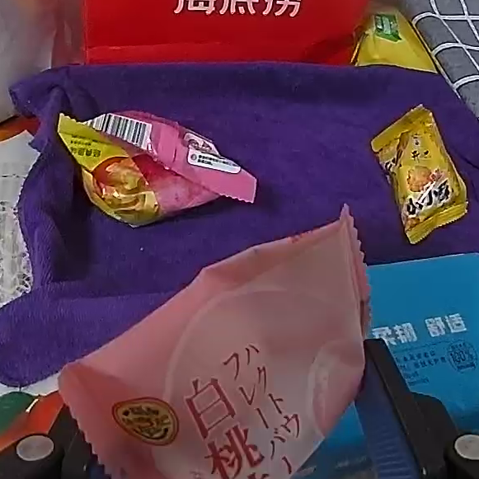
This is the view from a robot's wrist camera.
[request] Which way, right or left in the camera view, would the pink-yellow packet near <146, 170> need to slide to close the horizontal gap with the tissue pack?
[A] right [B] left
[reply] A
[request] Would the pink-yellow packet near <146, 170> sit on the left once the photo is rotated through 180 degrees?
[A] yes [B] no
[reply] B
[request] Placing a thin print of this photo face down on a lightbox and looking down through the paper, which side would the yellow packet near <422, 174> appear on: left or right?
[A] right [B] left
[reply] B
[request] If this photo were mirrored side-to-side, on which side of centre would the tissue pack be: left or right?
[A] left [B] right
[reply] A
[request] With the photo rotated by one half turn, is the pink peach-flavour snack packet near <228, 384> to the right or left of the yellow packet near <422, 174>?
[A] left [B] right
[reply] B
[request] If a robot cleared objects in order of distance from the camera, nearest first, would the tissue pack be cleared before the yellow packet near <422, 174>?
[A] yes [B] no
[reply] A
